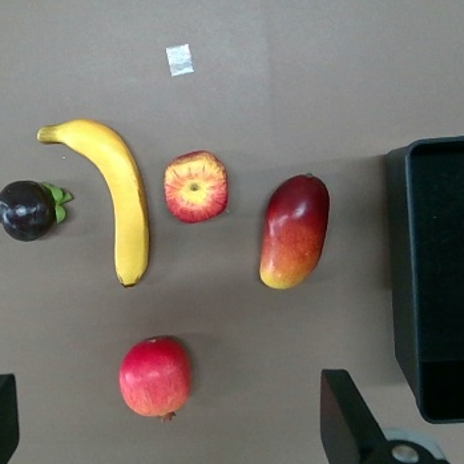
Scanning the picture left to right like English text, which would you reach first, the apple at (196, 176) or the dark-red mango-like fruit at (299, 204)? The apple.
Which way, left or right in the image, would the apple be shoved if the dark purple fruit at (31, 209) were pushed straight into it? Right.
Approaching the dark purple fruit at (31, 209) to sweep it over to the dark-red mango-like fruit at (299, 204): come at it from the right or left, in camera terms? Left.
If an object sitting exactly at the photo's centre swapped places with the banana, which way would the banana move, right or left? Right.
